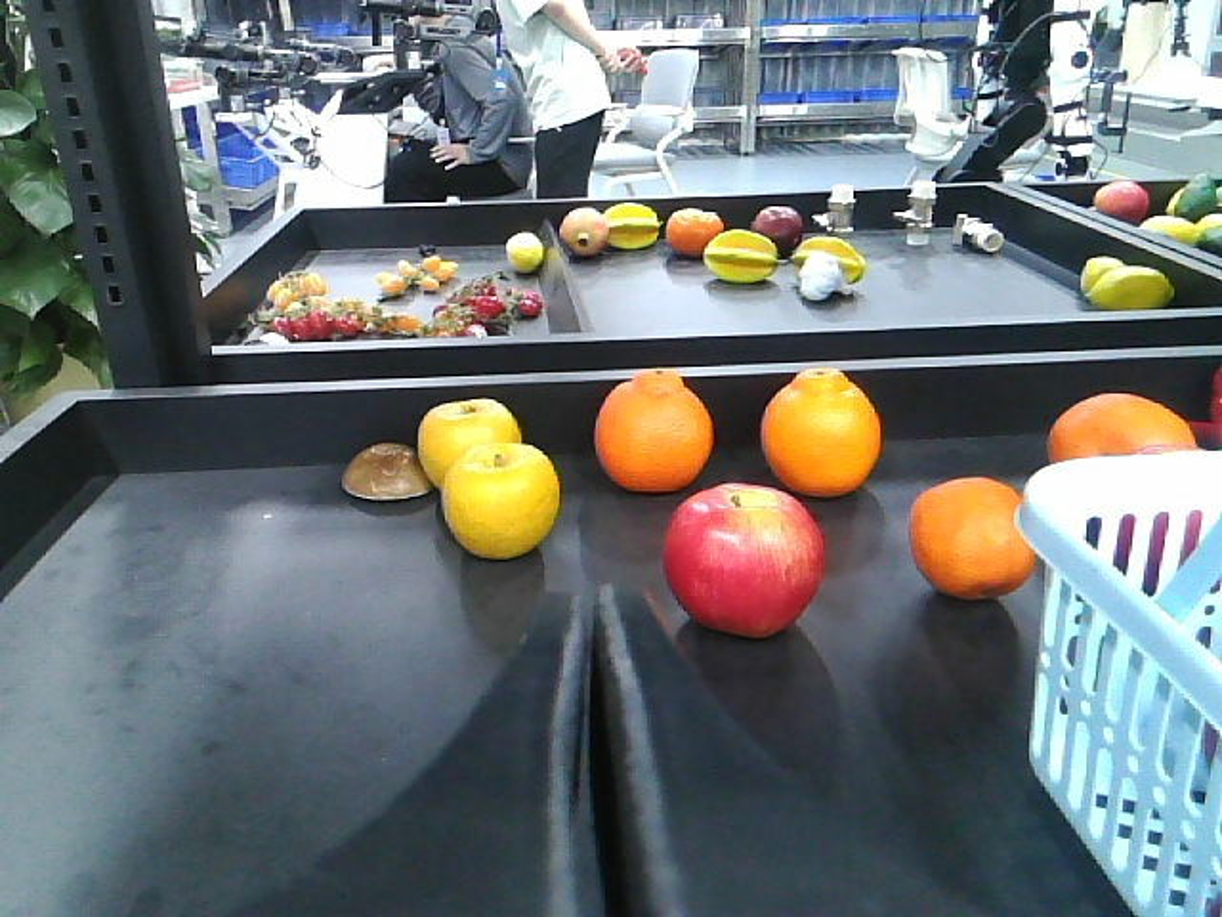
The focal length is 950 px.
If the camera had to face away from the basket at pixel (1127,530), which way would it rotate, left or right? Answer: left
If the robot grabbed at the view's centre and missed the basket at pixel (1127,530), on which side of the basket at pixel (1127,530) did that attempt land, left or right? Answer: left
